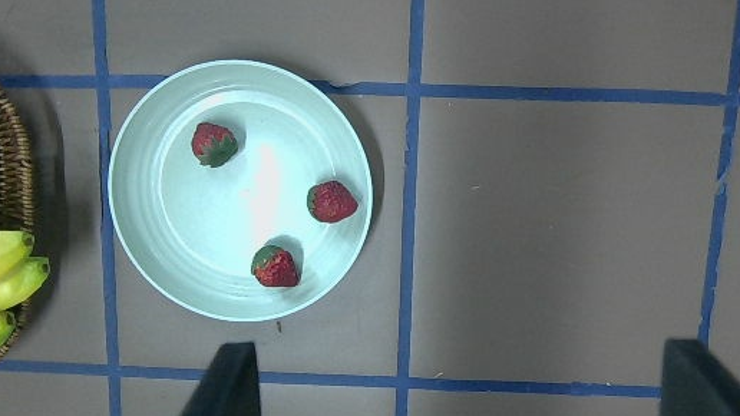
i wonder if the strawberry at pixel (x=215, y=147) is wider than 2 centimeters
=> Yes.
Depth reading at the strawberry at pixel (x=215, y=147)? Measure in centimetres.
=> 48.4 centimeters.
